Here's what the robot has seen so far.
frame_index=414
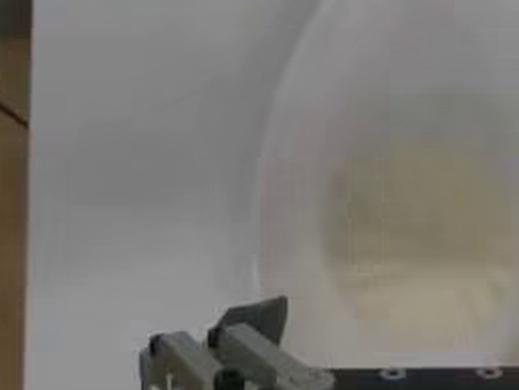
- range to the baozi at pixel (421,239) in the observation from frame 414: 11 in
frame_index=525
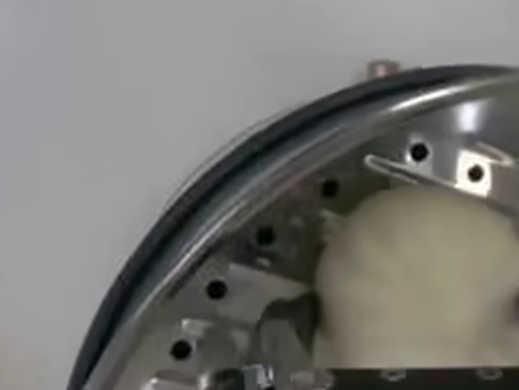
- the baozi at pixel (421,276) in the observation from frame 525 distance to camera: 9 in
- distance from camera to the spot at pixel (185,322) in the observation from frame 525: 10 in
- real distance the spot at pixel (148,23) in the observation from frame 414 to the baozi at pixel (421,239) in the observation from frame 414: 6 in
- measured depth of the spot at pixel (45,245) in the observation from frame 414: 11 in
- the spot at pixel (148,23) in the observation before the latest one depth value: 11 in
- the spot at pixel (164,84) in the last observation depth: 15 in
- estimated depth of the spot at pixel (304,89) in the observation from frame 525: 15 in
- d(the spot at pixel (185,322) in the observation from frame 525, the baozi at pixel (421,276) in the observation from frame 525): 3 in
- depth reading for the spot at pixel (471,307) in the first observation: 11 in
